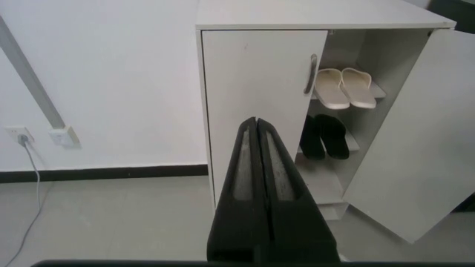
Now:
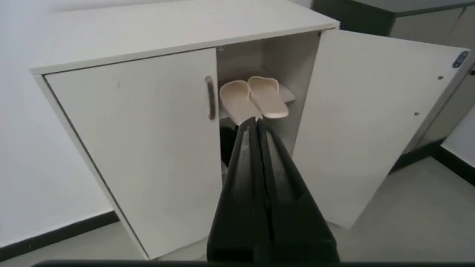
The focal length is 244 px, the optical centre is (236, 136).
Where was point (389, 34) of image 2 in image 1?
out of view
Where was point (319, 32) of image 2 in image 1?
[430, 31]
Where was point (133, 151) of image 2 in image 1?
[237, 107]
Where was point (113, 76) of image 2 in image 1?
[245, 41]
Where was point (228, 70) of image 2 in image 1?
[324, 60]
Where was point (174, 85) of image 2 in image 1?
[285, 57]
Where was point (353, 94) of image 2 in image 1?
[452, 98]
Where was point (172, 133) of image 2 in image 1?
[271, 98]
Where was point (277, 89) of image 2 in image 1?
[368, 84]
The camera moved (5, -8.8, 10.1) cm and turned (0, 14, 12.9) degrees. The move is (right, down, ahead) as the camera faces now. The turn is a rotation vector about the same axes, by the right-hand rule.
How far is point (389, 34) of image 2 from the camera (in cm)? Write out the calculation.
In image 1: out of view, so can't triangulate
Depth by eye ≈ 60.9 cm
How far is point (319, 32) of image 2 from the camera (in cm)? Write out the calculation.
In image 1: (430, 31)
Lens distortion: small
Without the rotation = (430, 31) rotated by (0, -14, -12.9) degrees = (324, 15)
Disparity in y = 15 - 32 = -17 px
Pixels from centre = 15 - 136 = -121 px
Depth = (focal length · move down - pixels from centre · move ahead) / disparity = (244 · (-8.8) - (-121) · 10.1) / (-17) = (-2147.2 - (-1222.1)) / (-17) = -925.1 / (-17) = 54.4 cm
